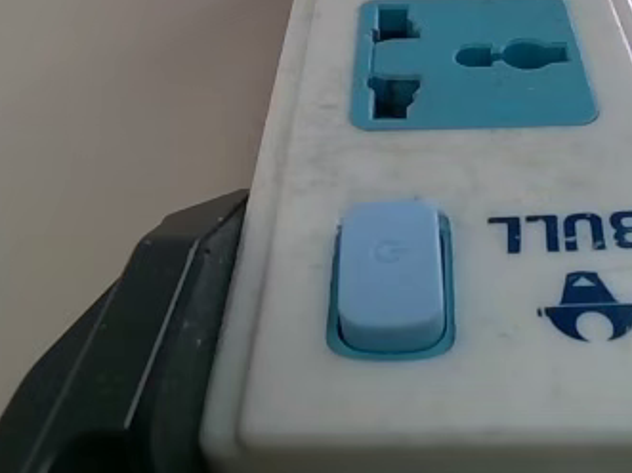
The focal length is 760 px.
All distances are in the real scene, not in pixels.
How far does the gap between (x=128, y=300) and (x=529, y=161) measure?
0.154 ft

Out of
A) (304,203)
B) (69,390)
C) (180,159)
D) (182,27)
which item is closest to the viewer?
(69,390)

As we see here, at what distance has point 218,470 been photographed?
7.3 centimetres

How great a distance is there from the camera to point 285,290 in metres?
0.079

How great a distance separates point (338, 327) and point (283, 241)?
14 mm

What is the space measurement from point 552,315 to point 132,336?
0.039 m

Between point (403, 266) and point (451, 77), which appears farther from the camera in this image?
point (451, 77)

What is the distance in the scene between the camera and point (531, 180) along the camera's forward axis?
0.085m

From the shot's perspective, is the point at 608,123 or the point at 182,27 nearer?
the point at 608,123

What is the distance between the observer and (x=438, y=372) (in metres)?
0.071

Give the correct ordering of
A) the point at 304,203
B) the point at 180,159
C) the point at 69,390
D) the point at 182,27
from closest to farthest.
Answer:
the point at 69,390 → the point at 304,203 → the point at 180,159 → the point at 182,27

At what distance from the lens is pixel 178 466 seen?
68mm

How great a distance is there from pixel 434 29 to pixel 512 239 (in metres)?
0.043

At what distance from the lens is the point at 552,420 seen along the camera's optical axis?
6.7 cm

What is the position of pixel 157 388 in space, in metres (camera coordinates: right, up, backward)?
(-0.013, -0.012, -0.065)

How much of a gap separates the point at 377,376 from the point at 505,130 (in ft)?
0.122

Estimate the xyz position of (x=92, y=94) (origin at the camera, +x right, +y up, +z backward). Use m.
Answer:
(-0.047, 0.030, -0.162)

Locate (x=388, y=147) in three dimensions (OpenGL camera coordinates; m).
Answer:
(0.009, 0.011, -0.091)

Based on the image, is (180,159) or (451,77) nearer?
(451,77)

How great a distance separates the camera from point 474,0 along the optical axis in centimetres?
11.3

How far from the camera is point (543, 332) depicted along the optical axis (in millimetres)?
72

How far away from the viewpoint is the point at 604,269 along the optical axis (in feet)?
0.246

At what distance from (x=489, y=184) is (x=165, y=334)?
0.039 meters
